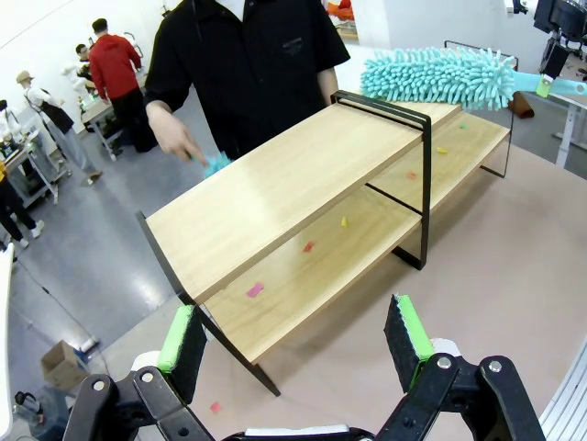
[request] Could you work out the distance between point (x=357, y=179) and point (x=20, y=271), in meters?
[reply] 3.65 m
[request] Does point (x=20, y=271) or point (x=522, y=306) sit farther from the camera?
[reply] point (x=20, y=271)
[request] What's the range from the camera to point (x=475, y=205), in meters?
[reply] 0.77 m
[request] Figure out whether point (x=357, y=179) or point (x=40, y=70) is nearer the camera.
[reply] point (x=357, y=179)
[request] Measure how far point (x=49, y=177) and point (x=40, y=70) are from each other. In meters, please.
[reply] 1.76 m
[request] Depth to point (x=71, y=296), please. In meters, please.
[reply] 2.14 m
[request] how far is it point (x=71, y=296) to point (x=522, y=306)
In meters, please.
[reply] 2.72 m
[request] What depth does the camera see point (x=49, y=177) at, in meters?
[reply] 3.34 m
